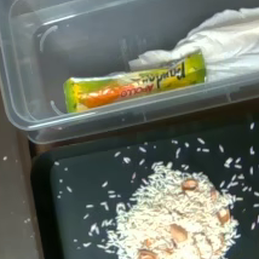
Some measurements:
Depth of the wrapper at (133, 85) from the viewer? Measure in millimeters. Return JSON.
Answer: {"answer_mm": 367}
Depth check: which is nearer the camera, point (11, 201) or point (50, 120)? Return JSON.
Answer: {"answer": "point (50, 120)"}
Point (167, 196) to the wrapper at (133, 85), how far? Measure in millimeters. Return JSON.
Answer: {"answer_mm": 111}
